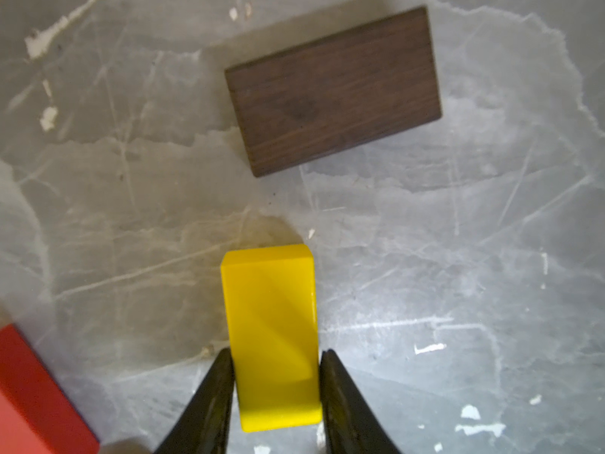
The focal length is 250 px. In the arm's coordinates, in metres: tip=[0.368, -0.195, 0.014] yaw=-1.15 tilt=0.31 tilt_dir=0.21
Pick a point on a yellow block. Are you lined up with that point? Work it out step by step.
Yellow block: at (269, 314)
Spot straight below the gripper: (273, 363)
Error right in the image ≈ -0.002 m
Error up in the image ≈ 0.023 m
Image right, in the arm's axes = (cos(yaw), sin(yaw)) = (cos(-1.15), sin(-1.15)) = (0.408, -0.913)
Image up, in the arm's axes = (-sin(yaw), cos(yaw)) = (0.913, 0.408)
Move = error right × image right + error up × image up = -0.002 × (0.408, -0.913) + 0.023 × (0.913, 0.408) = (0.020, 0.011) m
New position = tip + move = (0.368, -0.195) + (0.020, 0.011) = (0.388, -0.184) m
Length of the move = √(0.020² + 0.011²) = 0.023 m
Lined up (within 0.02 m)? 0.023 ≥ 0.02, so no
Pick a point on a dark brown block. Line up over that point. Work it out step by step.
Dark brown block: at (332, 90)
Spot straight below the gripper: (273, 363)
Error right in the image ≈ 0.018 m
Error up in the image ≈ 0.088 m
Image right, in the arm's axes = (cos(yaw), sin(yaw)) = (cos(-1.15), sin(-1.15)) = (0.408, -0.913)
Image up, in the arm's axes = (-sin(yaw), cos(yaw)) = (0.913, 0.408)
Move = error right × image right + error up × image up = 0.018 × (0.408, -0.913) + 0.088 × (0.913, 0.408) = (0.088, 0.019) m
New position = tip + move = (0.368, -0.195) + (0.088, 0.019) = (0.456, -0.176) m
Length of the move = √(0.088² + 0.019²) = 0.090 m
Lined up before moving (within 0.02 m)? 0.090 ≥ 0.02, so no
